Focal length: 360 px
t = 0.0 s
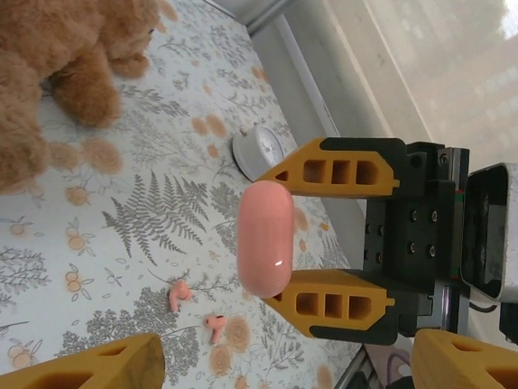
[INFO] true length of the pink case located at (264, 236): 43mm.
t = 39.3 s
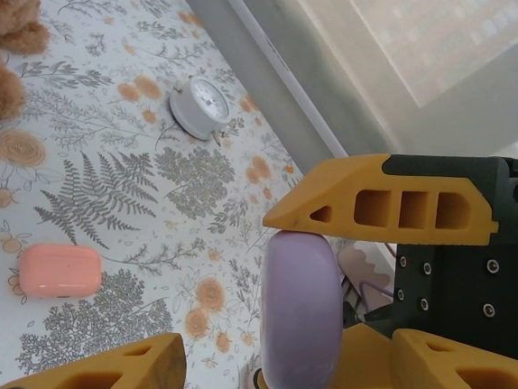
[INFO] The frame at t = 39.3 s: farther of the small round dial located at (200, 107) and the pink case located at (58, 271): The small round dial.
